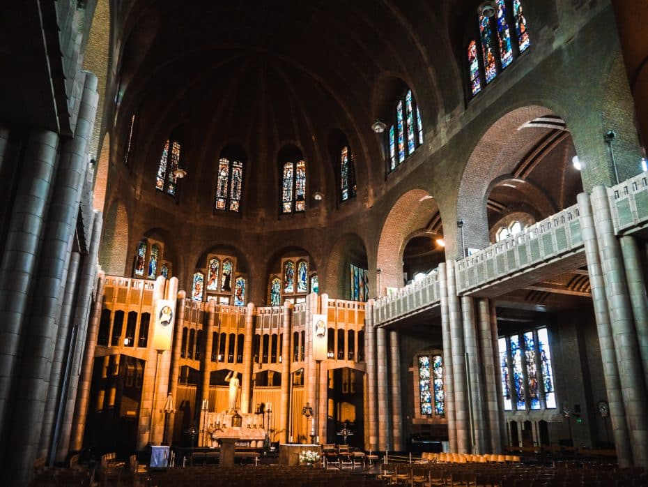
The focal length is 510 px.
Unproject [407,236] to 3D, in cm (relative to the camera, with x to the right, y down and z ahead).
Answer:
(530, -42, 3209)

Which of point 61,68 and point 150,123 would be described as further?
point 150,123

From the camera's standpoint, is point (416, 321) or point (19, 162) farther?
point (416, 321)

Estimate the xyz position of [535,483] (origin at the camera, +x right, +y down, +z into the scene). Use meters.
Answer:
(3.42, 3.88, 8.21)

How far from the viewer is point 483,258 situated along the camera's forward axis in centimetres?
2120

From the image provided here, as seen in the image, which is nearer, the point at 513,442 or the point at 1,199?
the point at 1,199

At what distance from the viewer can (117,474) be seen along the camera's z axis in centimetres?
1434

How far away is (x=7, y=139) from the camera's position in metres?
9.62

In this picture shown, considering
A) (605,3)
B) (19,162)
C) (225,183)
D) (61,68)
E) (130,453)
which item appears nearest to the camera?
(61,68)

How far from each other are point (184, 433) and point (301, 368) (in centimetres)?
761

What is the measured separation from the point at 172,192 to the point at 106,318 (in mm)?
11919

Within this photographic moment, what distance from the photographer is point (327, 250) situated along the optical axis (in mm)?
35438

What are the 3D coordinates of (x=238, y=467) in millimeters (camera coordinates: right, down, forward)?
(-2467, 6474, 14680)

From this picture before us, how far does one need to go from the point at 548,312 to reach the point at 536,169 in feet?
26.3

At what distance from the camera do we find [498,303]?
2400cm

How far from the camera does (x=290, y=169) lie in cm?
3938

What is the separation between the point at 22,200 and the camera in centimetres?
947

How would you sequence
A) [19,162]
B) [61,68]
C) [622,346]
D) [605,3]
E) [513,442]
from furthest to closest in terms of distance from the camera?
[513,442] > [605,3] > [622,346] > [19,162] > [61,68]

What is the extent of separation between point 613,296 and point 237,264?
27440 mm

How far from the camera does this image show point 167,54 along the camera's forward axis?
102ft

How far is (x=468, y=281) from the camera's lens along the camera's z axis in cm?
2197

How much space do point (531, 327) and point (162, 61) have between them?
2726 centimetres

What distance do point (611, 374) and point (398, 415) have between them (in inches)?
562
